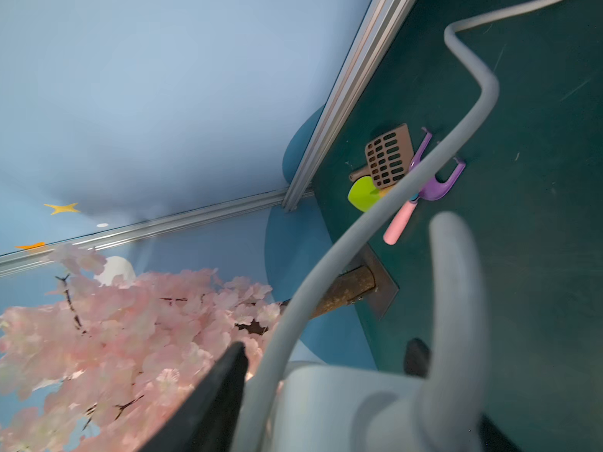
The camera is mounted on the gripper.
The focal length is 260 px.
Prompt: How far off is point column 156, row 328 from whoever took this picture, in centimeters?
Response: 43.1 cm

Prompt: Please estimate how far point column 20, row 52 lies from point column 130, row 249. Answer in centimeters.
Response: 50.0 cm

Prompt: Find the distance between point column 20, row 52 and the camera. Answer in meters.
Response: 0.264 m

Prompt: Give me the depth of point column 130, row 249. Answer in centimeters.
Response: 69.1 cm

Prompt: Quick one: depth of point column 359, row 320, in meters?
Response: 0.699 m

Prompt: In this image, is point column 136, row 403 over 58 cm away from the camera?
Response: no

